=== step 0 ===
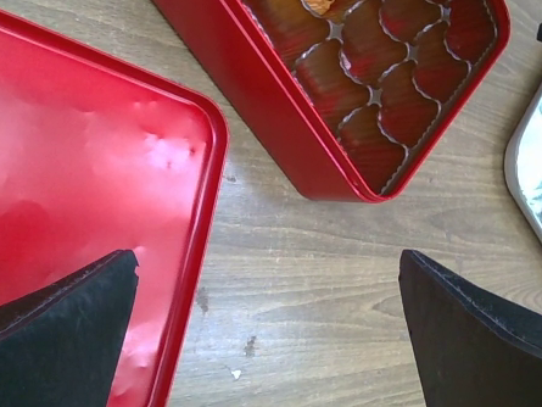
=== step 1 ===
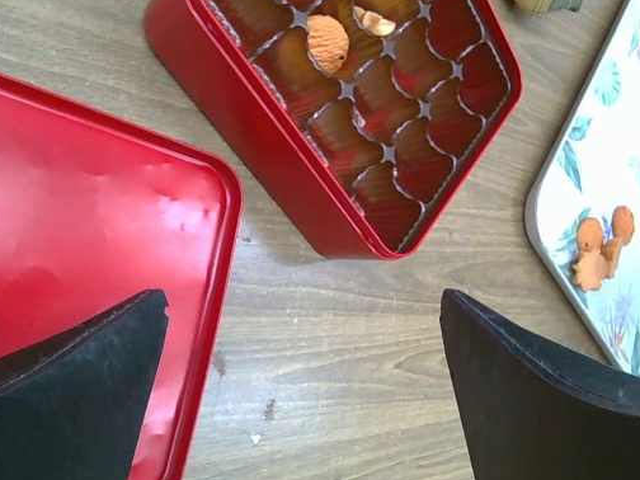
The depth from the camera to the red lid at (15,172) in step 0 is 216 mm.
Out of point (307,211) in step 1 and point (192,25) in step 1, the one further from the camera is point (307,211) in step 1.
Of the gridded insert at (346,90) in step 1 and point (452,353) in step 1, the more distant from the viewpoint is the gridded insert at (346,90) in step 1.
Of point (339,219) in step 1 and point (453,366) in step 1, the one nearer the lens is point (453,366) in step 1.
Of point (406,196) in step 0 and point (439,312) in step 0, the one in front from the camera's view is point (439,312) in step 0.
